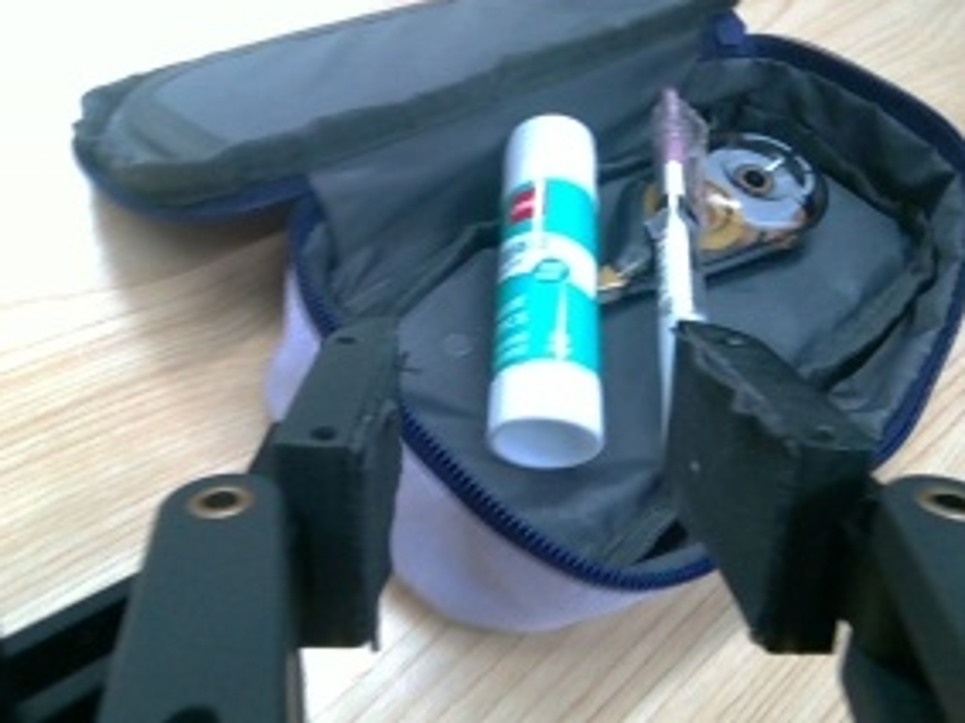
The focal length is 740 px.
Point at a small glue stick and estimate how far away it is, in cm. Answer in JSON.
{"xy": [547, 397], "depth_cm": 15.7}
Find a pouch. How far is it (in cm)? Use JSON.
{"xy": [349, 117], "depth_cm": 18.0}
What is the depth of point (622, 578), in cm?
13.1
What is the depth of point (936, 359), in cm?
18.2
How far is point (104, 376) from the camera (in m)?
0.181
